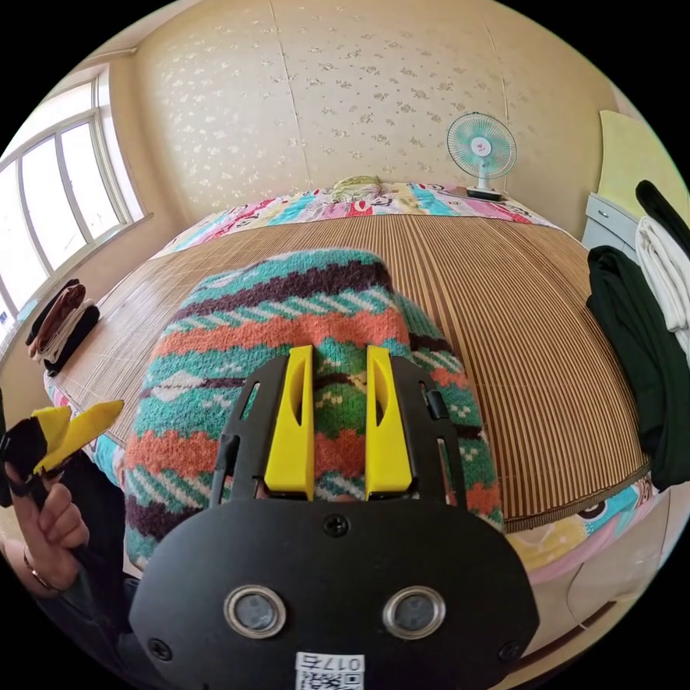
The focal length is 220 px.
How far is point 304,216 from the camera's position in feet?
2.809

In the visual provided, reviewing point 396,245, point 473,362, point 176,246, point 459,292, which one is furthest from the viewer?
point 176,246

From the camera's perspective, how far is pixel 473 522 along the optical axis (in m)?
0.040

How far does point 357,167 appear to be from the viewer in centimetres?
118.1

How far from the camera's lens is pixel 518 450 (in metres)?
0.161

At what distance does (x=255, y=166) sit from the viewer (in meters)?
1.206

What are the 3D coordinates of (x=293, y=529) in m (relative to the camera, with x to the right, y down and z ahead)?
(-0.012, 0.044, 0.040)

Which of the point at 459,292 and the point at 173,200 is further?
the point at 173,200

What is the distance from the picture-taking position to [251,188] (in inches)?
52.47

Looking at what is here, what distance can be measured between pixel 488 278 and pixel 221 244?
3.020 feet

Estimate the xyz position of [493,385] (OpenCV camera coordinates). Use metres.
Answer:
(0.172, 0.044, 0.217)

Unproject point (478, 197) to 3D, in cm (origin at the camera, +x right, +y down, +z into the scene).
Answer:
(75.1, -83.2, 93.8)

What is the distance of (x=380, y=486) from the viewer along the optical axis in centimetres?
5.8

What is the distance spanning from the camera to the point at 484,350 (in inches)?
9.91

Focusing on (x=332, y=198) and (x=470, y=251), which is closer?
(x=470, y=251)

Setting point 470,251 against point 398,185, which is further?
point 398,185

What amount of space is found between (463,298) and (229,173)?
73.84 inches

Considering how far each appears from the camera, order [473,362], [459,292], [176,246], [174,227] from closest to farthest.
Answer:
[473,362] < [459,292] < [176,246] < [174,227]

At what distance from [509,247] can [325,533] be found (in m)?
0.683

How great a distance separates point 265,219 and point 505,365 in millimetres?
1118

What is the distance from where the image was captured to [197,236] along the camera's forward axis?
41.25 inches

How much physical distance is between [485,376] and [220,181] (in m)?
2.047

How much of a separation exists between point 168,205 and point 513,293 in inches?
98.39
